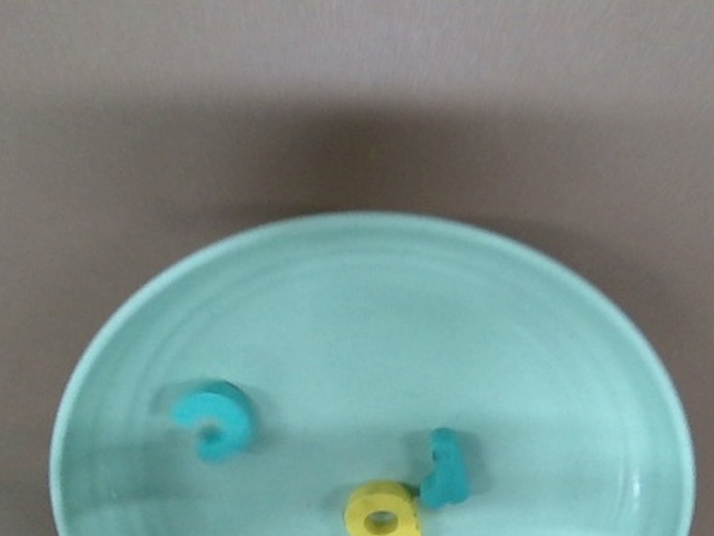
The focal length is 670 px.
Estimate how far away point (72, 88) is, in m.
0.18
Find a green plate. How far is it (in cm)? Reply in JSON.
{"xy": [362, 242], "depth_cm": 18.2}
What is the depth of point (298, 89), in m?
0.18
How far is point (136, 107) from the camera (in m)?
0.18
